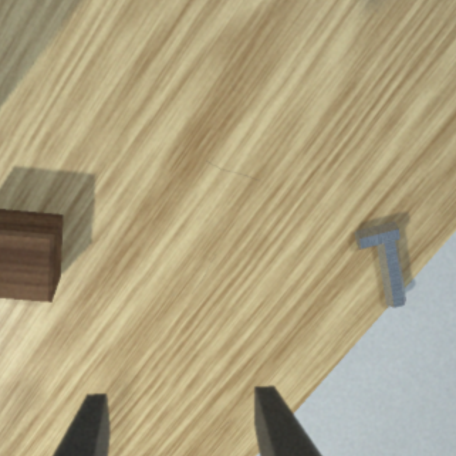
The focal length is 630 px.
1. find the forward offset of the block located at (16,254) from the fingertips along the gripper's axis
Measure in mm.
Approximately 90 millimeters.
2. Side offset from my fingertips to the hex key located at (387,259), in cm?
Right by 8.5 centimeters.
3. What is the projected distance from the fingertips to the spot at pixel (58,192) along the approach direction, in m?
Approximately 0.115 meters.
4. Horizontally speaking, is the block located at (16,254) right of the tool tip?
No.
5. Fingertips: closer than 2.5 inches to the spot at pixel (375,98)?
No.
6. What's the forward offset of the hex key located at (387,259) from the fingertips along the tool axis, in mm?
Approximately 109 millimeters.
